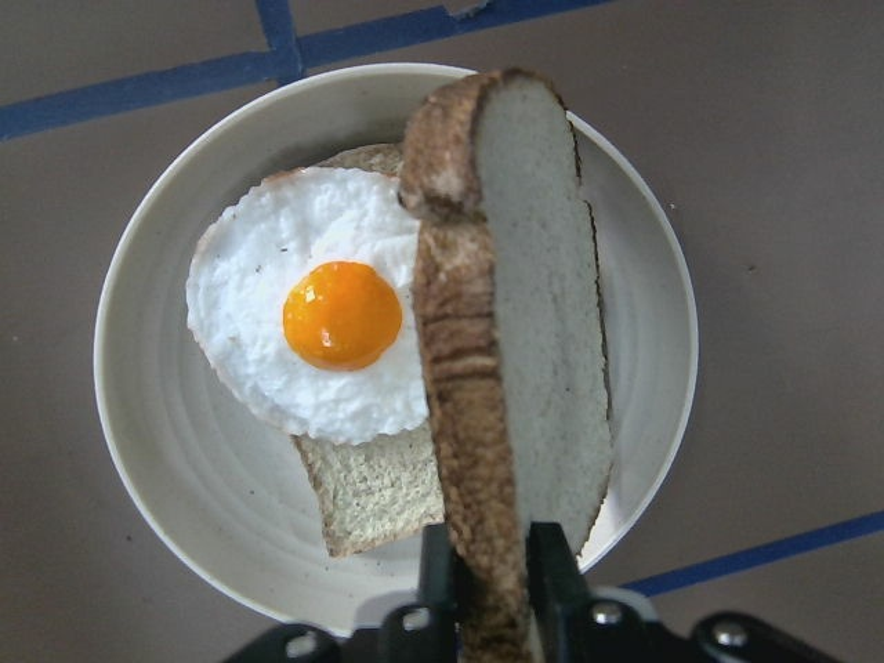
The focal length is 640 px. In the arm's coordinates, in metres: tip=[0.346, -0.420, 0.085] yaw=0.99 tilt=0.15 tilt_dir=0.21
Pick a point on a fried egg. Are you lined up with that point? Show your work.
Fried egg: pixel (332, 316)
Going straight down, the gripper lands at: (493, 567)
Offset right in the image ≈ -0.040 m
Offset up in the image ≈ 0.056 m
Image right, in the arm's axes = (cos(yaw), sin(yaw)) = (cos(0.99), sin(0.99)) = (0.549, 0.836)
Image up, in the arm's axes = (-sin(yaw), cos(yaw)) = (-0.836, 0.549)
Move = offset right · image right + offset up · image up = -0.040 · (0.549, 0.836) + 0.056 · (-0.836, 0.549) = (-0.069, -0.003) m
New position = tip + move = (0.346, -0.420) + (-0.069, -0.003) = (0.277, -0.423) m
Length of the move = √((-0.069)² + (-0.003)²) = 0.069 m
Lined up (within 0.02 m)? 0.069 ≥ 0.02, so no
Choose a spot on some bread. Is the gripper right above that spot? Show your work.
Bread: pixel (537, 303)
Going straight down, the gripper lands at: (493, 567)
Offset right in the image ≈ 0.013 m
Offset up in the image ≈ 0.065 m
Image right, in the arm's axes = (cos(yaw), sin(yaw)) = (cos(0.99), sin(0.99)) = (0.549, 0.836)
Image up, in the arm's axes = (-sin(yaw), cos(yaw)) = (-0.836, 0.549)
Move = offset right · image right + offset up · image up = 0.013 · (0.549, 0.836) + 0.065 · (-0.836, 0.549) = (-0.047, 0.047) m
New position = tip + move = (0.346, -0.420) + (-0.047, 0.047) = (0.299, -0.373) m
Length of the move = √((-0.047)² + 0.047²) = 0.066 m
Lined up (within 0.02 m)? 0.066 ≥ 0.02, so no
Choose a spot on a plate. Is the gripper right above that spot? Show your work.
Plate: pixel (166, 510)
Going straight down, the gripper lands at: (493, 567)
Offset right in the image ≈ -0.100 m
Offset up in the image ≈ -0.010 m, after correcting for the viewing angle (in raw pixels, the point is above the landing spot)
Image right, in the arm's axes = (cos(yaw), sin(yaw)) = (cos(0.99), sin(0.99)) = (0.549, 0.836)
Image up, in the arm's axes = (-sin(yaw), cos(yaw)) = (-0.836, 0.549)
Move = offset right · image right + offset up · image up = -0.100 · (0.549, 0.836) + (-0.010) · (-0.836, 0.549) = (-0.047, -0.089) m
New position = tip + move = (0.346, -0.420) + (-0.047, -0.089) = (0.299, -0.509) m
Length of the move = √((-0.047)² + (-0.089)²) = 0.101 m
Lined up (within 0.02 m)? 0.101 ≥ 0.02, so no
